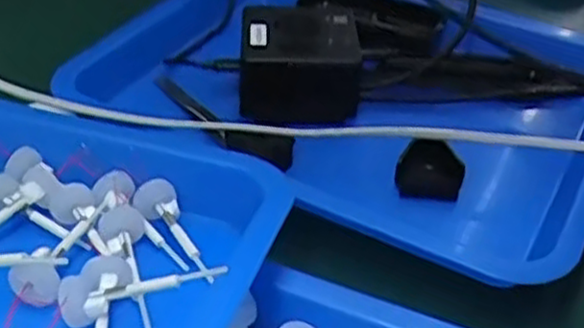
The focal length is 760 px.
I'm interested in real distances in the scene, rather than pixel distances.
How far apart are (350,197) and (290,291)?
0.119 meters

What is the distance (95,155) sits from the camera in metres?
0.382

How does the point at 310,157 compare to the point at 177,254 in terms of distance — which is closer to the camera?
the point at 177,254

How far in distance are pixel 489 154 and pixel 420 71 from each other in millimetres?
99

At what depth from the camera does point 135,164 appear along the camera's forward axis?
1.243ft

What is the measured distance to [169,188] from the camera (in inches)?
14.65

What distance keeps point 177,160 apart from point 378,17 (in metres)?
0.263

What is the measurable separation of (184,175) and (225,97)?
134 millimetres

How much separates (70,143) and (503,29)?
1.103 feet

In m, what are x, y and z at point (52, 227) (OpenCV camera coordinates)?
(-0.113, 0.030, 0.356)

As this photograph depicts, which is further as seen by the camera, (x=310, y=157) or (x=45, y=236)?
(x=310, y=157)

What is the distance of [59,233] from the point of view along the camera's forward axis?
355 millimetres

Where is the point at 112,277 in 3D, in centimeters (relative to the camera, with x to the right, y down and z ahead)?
(-7.3, 4.7, 30.8)

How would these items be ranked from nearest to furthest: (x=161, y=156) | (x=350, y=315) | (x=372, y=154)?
(x=350, y=315)
(x=161, y=156)
(x=372, y=154)

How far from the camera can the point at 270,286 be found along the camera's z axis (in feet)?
1.145

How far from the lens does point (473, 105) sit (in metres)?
0.525

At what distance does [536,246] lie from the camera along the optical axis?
481mm

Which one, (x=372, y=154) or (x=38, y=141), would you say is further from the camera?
(x=372, y=154)

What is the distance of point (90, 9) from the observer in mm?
740

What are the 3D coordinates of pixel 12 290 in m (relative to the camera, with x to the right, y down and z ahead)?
(-0.116, 0.052, 0.312)

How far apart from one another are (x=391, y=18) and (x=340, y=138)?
6.75 inches

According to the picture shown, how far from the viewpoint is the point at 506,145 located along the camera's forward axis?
0.442 meters

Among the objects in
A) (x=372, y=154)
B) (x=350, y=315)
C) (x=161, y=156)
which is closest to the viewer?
(x=350, y=315)
